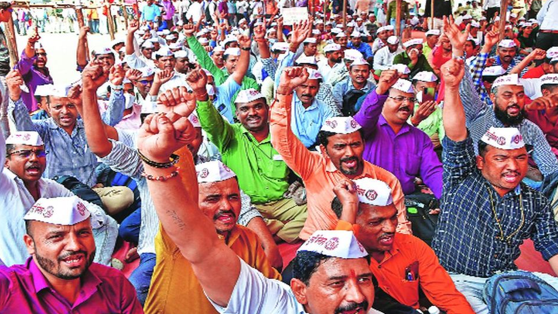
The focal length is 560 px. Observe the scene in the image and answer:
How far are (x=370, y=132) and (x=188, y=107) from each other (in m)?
2.29

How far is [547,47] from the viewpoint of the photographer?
867cm

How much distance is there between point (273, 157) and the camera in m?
4.04

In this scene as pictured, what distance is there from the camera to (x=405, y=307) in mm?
2487

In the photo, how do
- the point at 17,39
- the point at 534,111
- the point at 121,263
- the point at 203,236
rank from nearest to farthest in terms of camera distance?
the point at 203,236 → the point at 121,263 → the point at 534,111 → the point at 17,39

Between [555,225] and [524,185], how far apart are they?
25 centimetres

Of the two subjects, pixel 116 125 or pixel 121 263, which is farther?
pixel 116 125

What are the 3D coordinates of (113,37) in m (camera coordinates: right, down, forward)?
(-3.26, -2.34, 11.01)

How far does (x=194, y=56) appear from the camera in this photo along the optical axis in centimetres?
906

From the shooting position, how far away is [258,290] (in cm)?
189

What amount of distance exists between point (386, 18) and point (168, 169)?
12.7 metres

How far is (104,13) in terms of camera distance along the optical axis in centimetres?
1033

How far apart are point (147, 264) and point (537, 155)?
10.4 feet

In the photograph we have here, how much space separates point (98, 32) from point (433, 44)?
21110 millimetres

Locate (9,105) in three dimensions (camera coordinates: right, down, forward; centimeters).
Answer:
(-203, -39, 421)

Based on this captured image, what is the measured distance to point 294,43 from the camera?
18.9 feet

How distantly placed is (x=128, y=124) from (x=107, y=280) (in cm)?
355

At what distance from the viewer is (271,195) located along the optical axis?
13.7 feet

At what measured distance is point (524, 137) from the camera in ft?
14.5

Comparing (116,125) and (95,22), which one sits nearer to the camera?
(116,125)

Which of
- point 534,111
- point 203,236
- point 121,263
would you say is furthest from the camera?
point 534,111

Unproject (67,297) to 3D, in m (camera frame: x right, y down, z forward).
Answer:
(-0.83, 0.55, 2.20)

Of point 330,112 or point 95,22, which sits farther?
point 95,22
